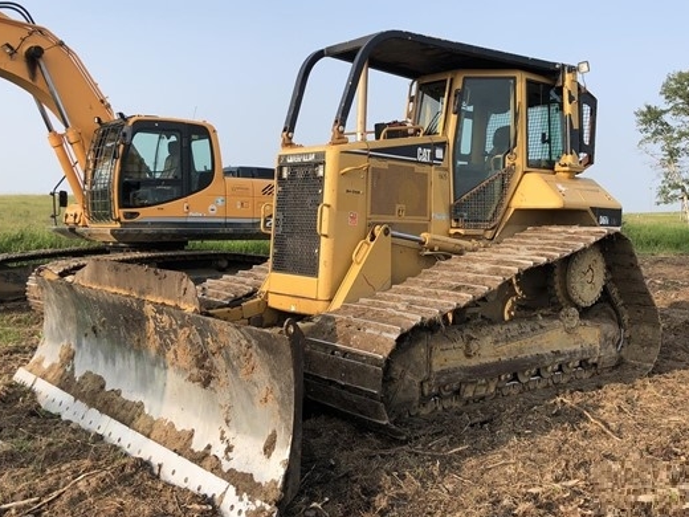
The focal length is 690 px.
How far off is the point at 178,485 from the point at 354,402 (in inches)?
48.2

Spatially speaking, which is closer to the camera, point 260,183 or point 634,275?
point 634,275

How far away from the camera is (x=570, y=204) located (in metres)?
6.39

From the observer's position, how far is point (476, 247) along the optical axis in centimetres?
627

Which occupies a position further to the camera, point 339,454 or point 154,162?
point 154,162

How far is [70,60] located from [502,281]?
8411mm

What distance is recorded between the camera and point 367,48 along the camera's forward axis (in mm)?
5440

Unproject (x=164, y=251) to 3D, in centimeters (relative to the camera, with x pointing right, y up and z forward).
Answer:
(-279, 11, 1074)

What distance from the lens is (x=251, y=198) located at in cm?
1102

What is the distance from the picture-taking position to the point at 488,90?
655 cm

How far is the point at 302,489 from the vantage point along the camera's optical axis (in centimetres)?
393

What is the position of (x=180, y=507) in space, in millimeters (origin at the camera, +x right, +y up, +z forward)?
(-899, -1364, 3761)

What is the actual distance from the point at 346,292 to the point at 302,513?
82.0 inches

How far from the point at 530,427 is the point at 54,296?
4299mm

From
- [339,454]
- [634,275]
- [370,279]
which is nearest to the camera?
[339,454]

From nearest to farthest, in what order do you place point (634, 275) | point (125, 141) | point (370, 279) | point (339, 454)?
point (339, 454)
point (370, 279)
point (634, 275)
point (125, 141)

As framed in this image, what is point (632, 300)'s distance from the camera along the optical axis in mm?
7071

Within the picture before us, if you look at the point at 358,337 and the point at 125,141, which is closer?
the point at 358,337

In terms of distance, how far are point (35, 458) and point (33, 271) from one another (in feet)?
23.6

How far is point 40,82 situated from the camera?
1057 centimetres

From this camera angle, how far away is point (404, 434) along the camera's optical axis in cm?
458

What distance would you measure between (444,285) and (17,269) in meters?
8.45

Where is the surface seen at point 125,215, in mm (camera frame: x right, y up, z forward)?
(-3111, 610, 9808)
